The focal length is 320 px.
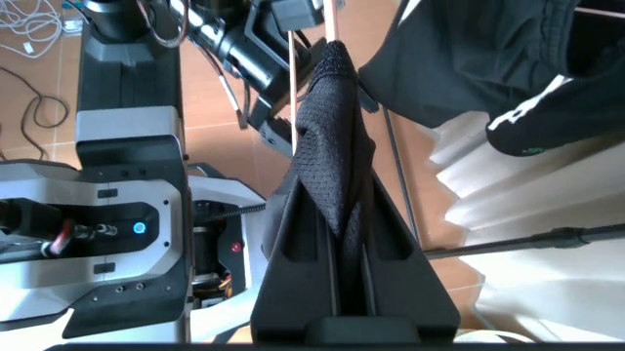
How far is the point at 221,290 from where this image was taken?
1.031m

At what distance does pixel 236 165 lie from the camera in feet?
4.157

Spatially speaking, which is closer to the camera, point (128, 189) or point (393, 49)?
point (128, 189)

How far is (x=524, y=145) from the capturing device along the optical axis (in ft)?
2.263

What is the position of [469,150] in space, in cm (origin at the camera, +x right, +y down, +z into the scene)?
(55.8, -9.3, 110.9)

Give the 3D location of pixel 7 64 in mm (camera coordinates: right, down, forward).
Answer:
(-1288, -472, 1291)

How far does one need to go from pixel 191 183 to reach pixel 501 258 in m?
1.044

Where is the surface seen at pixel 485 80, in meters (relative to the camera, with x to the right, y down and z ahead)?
(0.282, -0.157, 0.505)

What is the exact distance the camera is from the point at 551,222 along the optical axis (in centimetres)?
84.1

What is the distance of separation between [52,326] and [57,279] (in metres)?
0.080

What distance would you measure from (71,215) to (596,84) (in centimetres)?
76.4

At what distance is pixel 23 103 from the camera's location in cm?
125.3

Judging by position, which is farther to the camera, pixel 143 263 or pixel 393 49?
pixel 393 49

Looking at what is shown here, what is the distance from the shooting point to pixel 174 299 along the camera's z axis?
1.425ft

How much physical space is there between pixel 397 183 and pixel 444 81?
32.74 inches

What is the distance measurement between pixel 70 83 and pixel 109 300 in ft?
4.183

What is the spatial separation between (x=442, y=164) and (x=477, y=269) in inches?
17.52

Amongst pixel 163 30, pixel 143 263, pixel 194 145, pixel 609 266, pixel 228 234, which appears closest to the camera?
pixel 143 263

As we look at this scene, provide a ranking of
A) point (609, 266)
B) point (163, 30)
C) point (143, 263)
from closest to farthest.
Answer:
1. point (143, 263)
2. point (163, 30)
3. point (609, 266)

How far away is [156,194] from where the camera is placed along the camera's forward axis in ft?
1.499

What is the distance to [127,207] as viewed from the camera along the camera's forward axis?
1.476 feet

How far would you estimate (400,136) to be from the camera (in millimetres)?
1410

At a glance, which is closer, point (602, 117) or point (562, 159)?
point (602, 117)
